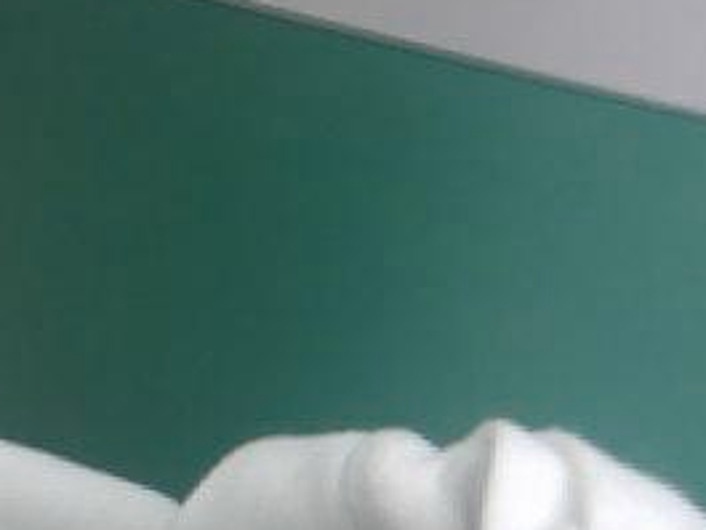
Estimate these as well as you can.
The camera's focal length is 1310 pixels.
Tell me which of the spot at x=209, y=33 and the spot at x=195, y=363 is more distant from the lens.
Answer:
The spot at x=209, y=33.
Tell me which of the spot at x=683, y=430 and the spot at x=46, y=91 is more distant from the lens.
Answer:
The spot at x=46, y=91.
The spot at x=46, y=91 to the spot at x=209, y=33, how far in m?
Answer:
0.064 m.
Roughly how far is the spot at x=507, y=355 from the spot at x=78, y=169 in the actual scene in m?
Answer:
0.172 m.
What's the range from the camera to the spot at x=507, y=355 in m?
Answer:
0.447 m.
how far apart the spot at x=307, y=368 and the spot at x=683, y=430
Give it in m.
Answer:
0.128 m.
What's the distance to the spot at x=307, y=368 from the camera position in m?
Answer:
0.449 m.
